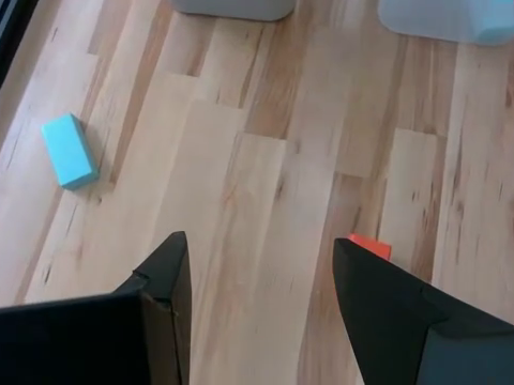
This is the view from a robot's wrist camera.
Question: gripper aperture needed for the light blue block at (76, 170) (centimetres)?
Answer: 3.1 cm

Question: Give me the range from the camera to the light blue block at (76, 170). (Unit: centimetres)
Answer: 28.2 cm

